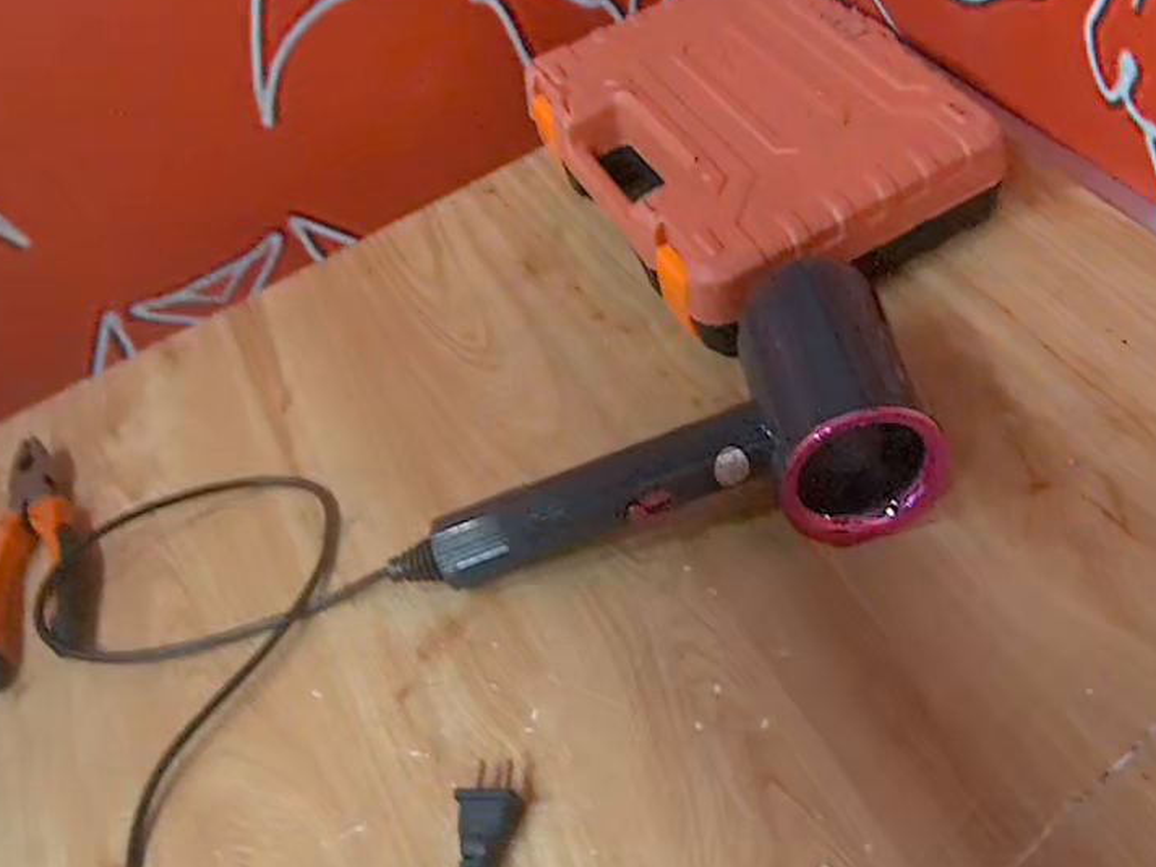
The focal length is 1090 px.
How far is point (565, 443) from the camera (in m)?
0.579
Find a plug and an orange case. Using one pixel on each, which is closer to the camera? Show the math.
Plug: at (496, 798), depth ≈ 44.4 cm
Orange case: at (746, 115), depth ≈ 62.3 cm
Compare the depths: 44.4 < 62.3
Closer: plug
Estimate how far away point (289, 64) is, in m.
0.689
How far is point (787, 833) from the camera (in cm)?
42.7
